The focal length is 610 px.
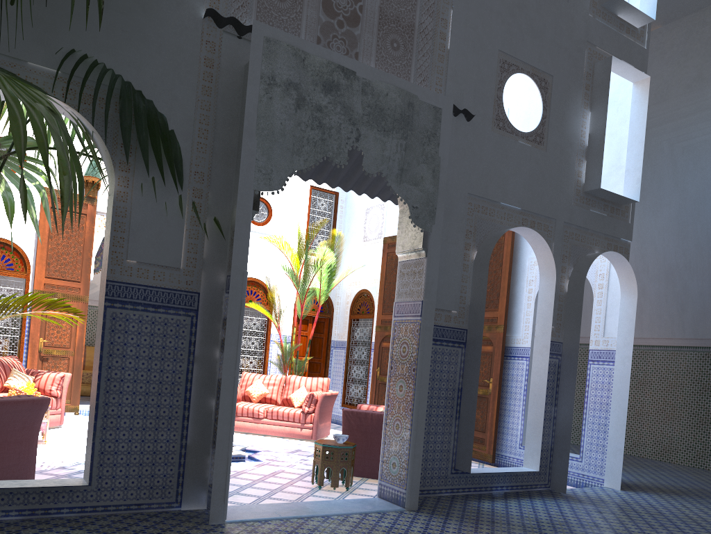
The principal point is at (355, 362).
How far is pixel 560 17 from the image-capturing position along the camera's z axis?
437cm

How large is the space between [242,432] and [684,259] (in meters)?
5.42

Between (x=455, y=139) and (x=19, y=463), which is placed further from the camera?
(x=455, y=139)

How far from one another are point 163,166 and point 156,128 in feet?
0.57

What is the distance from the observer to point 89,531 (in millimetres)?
2613

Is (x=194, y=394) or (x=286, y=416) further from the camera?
(x=286, y=416)

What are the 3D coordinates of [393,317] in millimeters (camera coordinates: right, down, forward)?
(232, -281, 3732)

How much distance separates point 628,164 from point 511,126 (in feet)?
4.22

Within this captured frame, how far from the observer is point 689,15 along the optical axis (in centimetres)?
707

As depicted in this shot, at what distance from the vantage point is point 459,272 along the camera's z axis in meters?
3.98

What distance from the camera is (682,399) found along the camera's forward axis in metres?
6.81

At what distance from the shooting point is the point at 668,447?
272 inches

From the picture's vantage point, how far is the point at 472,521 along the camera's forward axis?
3389 millimetres

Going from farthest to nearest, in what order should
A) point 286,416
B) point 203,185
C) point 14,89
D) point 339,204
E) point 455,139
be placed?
point 339,204
point 286,416
point 455,139
point 203,185
point 14,89

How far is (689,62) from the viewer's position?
703 cm

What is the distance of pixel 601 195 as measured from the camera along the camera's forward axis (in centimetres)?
465

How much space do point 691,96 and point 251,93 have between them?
6.24m

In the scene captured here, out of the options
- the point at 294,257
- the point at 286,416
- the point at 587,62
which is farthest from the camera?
the point at 294,257

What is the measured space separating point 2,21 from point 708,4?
743cm

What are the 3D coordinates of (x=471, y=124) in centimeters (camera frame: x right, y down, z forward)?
(76, -156, 398)

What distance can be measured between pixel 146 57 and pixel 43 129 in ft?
2.80

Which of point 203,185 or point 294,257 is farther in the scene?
point 294,257

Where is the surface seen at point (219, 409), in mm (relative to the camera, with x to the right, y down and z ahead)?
(-641, 220, 2874)
